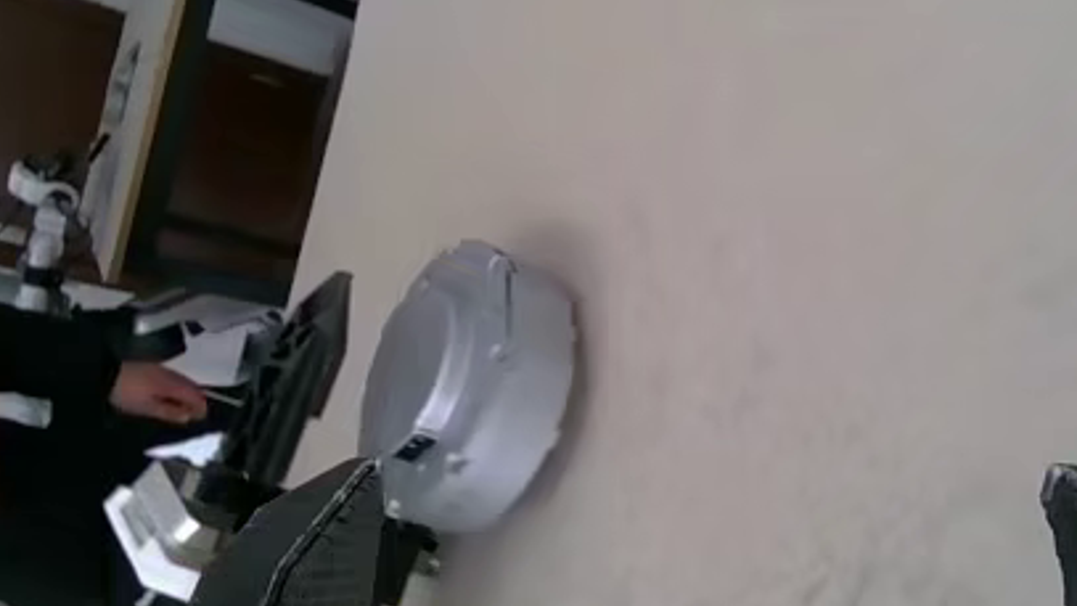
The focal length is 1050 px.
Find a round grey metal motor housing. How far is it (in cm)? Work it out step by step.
Location: (464, 387)
Edge pixels: (426, 527), (510, 257)
Span in the image = √((510 - 426)² + (527 - 257)²) = 283 px
Real span ≈ 9.2 cm
Distance from the camera = focal length × real span / span in the image = 1050 × 9.2 / 283 = 34.1 cm
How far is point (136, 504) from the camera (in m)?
0.373
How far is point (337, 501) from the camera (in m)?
0.094
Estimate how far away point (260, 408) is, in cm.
37.0
